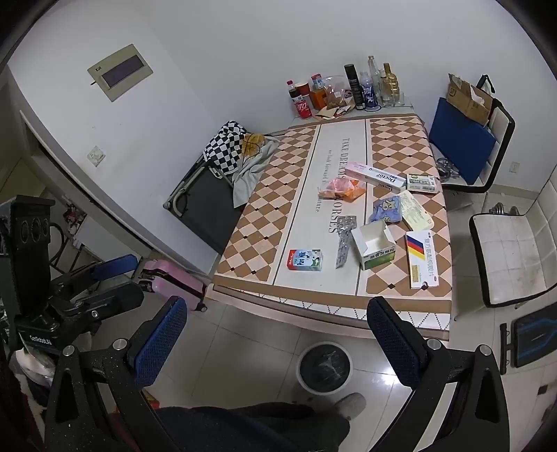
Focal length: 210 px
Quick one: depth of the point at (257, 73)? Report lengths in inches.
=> 41.1 in
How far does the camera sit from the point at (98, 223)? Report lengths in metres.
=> 1.696 m
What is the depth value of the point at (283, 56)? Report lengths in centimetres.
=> 90.1 cm
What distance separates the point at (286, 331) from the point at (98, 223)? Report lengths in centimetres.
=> 214.2 cm
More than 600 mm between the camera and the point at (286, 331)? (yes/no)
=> Yes
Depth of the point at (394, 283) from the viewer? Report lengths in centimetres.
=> 44.7 cm
